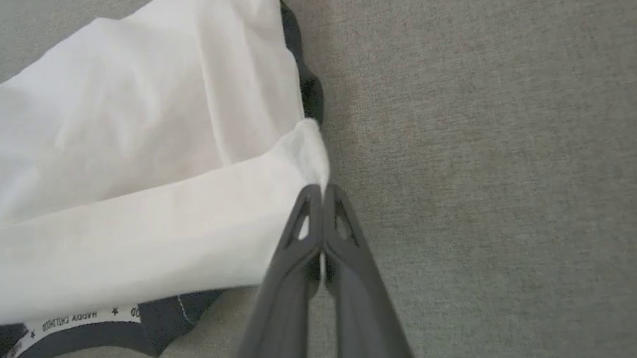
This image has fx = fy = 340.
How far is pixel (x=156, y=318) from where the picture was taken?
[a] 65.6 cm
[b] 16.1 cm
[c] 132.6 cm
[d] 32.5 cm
[b] 16.1 cm
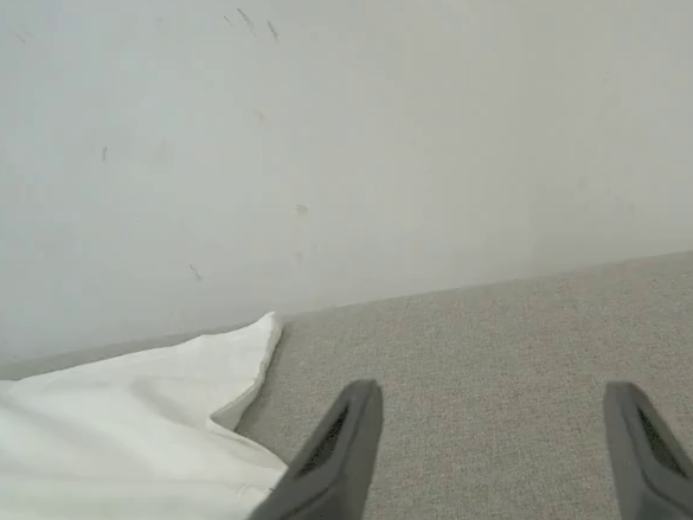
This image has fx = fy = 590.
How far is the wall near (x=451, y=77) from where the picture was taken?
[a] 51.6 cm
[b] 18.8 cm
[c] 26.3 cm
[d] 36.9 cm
[a] 51.6 cm
